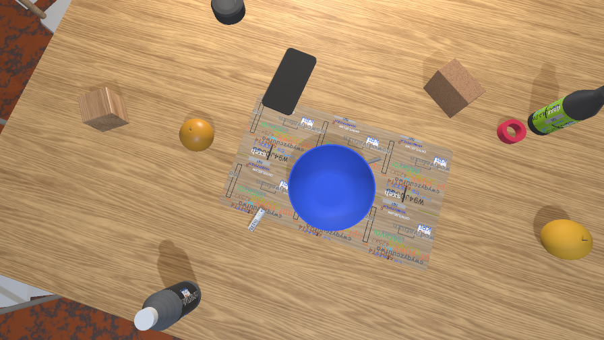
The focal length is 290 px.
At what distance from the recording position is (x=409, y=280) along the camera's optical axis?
0.597 m

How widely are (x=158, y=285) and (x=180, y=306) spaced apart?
0.134 meters

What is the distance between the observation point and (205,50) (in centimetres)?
70.8

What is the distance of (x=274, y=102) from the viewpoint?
2.189 ft

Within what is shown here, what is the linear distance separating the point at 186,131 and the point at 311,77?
1.009 ft

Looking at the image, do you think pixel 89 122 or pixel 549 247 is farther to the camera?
pixel 89 122

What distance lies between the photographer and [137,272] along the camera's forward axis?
1.994 feet

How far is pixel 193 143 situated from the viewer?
0.603 meters

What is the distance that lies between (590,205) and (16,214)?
1235mm

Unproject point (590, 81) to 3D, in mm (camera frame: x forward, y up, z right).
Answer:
(679, 204, 669)

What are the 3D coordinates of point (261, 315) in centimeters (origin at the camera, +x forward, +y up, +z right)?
(58.8, -29.2, -8.1)

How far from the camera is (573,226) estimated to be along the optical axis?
1.811 ft

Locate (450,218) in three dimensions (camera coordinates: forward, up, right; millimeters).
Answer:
(621, -102, 316)

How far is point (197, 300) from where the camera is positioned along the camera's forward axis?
22.79 inches

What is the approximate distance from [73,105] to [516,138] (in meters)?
1.003

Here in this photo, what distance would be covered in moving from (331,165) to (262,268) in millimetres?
260

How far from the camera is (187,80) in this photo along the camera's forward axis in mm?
693

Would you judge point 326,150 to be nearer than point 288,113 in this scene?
Yes

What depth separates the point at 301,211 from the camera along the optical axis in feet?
1.931

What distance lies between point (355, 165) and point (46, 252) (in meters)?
0.679
